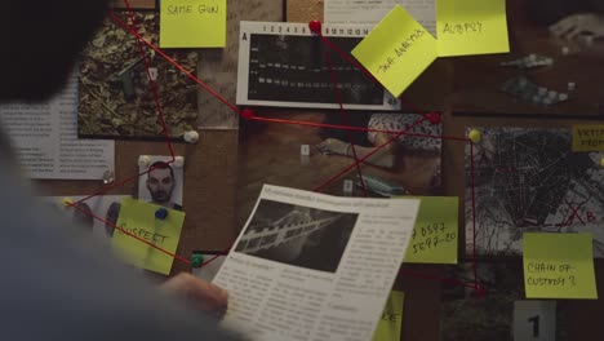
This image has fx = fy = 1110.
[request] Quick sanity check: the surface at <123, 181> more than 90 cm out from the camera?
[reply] yes
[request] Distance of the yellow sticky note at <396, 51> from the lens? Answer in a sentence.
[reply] The range from the camera to the yellow sticky note at <396, 51> is 127 cm.
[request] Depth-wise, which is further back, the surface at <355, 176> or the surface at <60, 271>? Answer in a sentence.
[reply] For the surface at <355, 176> versus the surface at <60, 271>, the deeper object is the surface at <355, 176>.
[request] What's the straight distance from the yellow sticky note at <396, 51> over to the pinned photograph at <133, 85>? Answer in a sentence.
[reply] The 3D distance between the yellow sticky note at <396, 51> and the pinned photograph at <133, 85> comes to 32 cm.
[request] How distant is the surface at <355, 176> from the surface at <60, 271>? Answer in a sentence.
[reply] Going straight from the surface at <60, 271> to the surface at <355, 176> covers 59 cm.
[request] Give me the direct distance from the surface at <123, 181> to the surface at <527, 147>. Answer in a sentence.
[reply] The distance from the surface at <123, 181> to the surface at <527, 147> is 48 cm.
